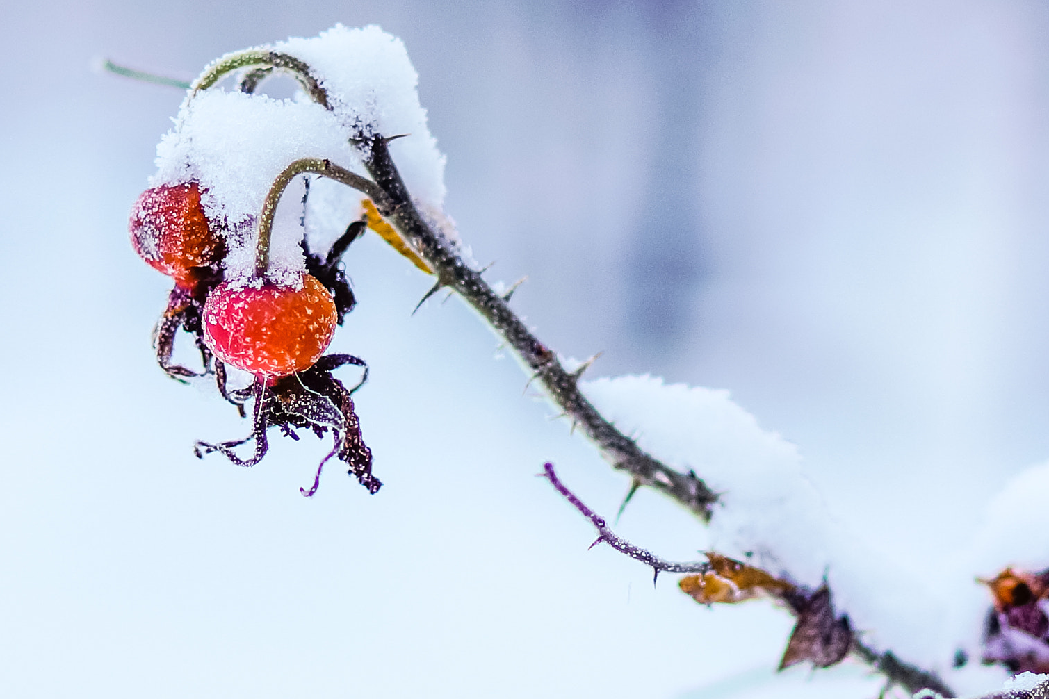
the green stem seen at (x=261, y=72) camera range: 0.119 meters.
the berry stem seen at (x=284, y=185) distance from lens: 0.110 meters.
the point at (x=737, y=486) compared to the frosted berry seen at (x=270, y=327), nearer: The frosted berry seen at (x=270, y=327).
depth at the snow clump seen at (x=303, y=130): 0.114 meters.
